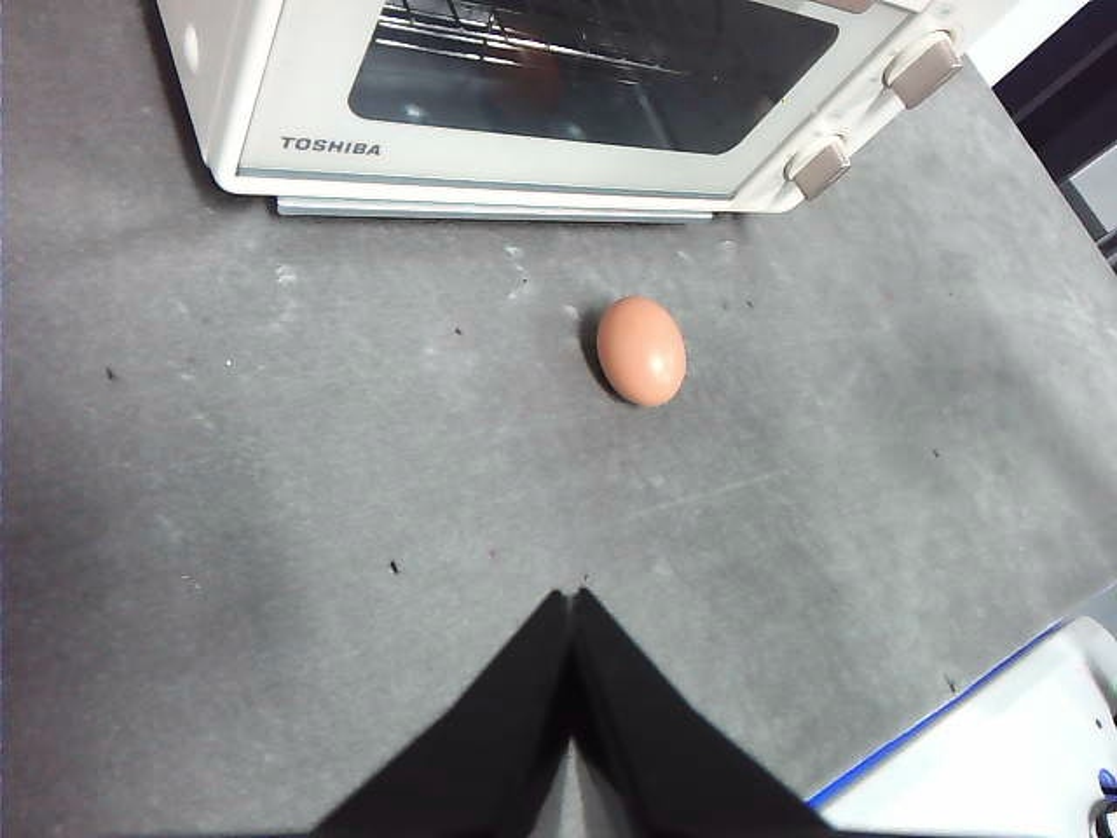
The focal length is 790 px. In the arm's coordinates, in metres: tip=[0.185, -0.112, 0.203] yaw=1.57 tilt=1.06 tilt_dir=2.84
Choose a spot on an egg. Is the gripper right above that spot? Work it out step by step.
Egg: pixel (641, 350)
Going straight down, the gripper lands at: (313, 813)
Offset right in the picture ≈ 0.114 m
Offset up in the picture ≈ 0.211 m
Picture right, in the arm's axes = (cos(yaw), sin(yaw)) = (cos(1.57), sin(1.57)) = (0.001, 1.000)
Picture up, in the arm's axes = (-sin(yaw), cos(yaw)) = (-1.000, 0.001)
Move = offset right * picture right + offset up * picture up = 0.114 * (0.001, 1.000) + 0.211 * (-1.000, 0.001) = (-0.211, 0.114) m
Goal = tip + move = (0.185, -0.112) + (-0.211, 0.114) = (-0.026, 0.002) m
Length of the move = sqrt((-0.211)^2 + 0.114^2) = 0.240 m
Lined up (within 0.02 m)? 0.240 >= 0.02, so no
